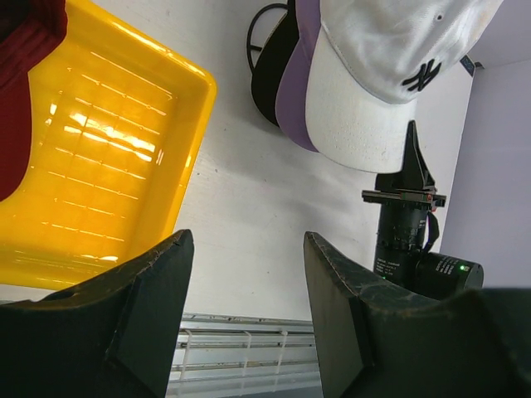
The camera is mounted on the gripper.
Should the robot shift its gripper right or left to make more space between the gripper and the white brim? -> left
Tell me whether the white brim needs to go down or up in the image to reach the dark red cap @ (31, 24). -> up
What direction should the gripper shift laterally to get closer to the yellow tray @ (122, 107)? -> left
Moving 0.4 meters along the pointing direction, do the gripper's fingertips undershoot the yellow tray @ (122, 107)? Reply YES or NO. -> NO
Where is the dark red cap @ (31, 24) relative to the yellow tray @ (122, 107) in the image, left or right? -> left
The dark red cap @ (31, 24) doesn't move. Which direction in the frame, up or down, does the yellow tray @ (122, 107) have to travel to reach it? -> up
